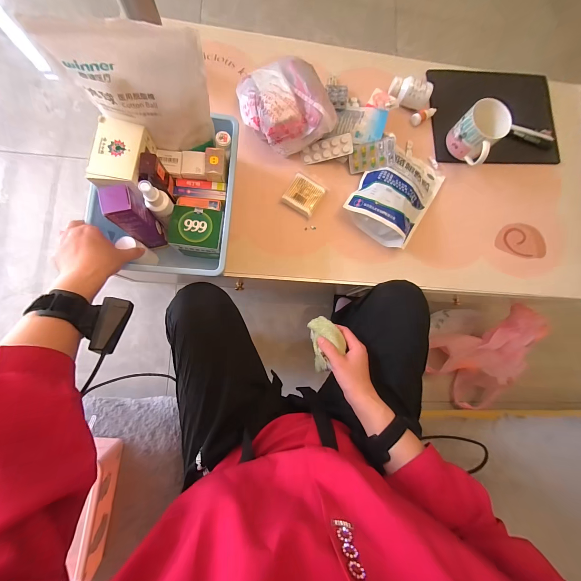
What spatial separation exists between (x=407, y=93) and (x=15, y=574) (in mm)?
914

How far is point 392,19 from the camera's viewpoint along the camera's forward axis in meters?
1.120

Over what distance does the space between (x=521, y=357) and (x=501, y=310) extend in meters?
0.152

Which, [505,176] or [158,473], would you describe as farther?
[505,176]

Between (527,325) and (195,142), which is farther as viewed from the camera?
(527,325)

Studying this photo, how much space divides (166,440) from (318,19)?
1602 millimetres

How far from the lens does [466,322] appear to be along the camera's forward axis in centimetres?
92.7

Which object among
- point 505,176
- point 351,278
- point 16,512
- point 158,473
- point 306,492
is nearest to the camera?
point 16,512

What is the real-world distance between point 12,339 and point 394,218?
2.017ft

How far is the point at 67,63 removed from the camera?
1.125 feet

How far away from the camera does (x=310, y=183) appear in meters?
0.589

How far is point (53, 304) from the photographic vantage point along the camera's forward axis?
0.297 metres

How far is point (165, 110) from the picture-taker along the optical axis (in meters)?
0.411

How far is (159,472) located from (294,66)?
82.2 cm

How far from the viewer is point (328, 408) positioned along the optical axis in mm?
492

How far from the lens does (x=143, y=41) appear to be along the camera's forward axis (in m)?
0.328

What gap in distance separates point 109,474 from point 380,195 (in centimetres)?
72.0

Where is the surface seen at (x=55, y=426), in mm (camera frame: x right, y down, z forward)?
(-216, 125, 239)

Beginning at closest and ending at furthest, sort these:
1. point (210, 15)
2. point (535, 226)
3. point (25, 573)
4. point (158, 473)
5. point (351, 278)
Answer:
point (25, 573) → point (158, 473) → point (351, 278) → point (535, 226) → point (210, 15)

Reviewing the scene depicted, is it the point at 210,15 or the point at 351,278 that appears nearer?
the point at 351,278

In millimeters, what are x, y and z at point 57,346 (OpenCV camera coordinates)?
(-268, 64, 299)

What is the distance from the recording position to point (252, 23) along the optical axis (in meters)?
1.079

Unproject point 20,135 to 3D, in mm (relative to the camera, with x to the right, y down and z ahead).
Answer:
(-1043, -599, 1007)
